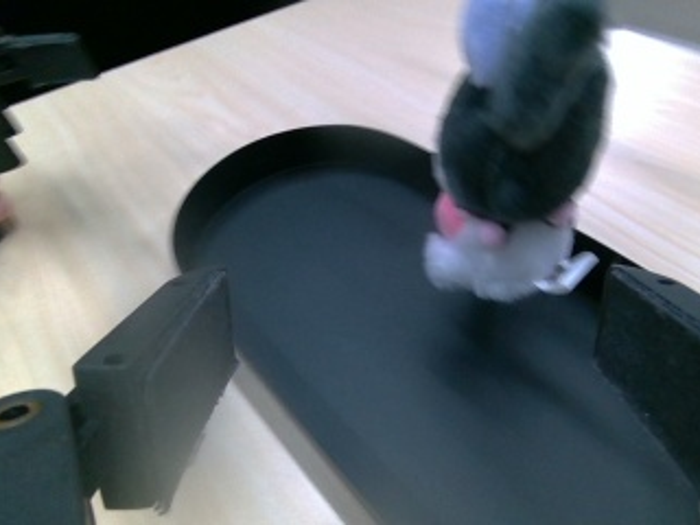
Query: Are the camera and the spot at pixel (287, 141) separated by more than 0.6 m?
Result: No
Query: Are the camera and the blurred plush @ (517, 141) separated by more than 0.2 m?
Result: No
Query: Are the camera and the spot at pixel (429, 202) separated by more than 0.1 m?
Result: Yes
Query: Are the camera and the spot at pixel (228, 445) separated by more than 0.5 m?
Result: No
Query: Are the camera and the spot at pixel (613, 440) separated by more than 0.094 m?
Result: Yes
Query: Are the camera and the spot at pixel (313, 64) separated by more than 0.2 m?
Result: Yes
